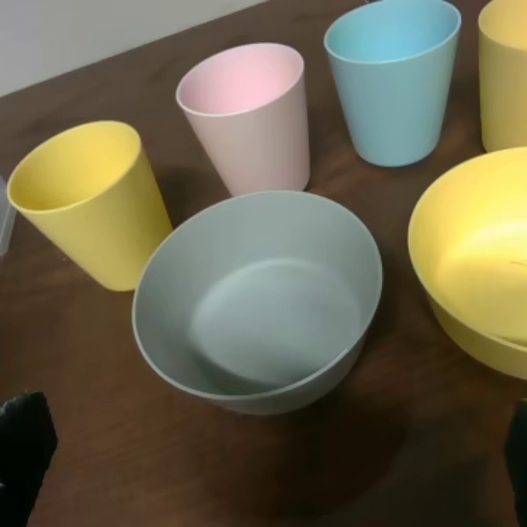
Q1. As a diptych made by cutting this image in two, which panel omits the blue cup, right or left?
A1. left

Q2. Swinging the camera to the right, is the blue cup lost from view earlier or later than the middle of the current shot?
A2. later

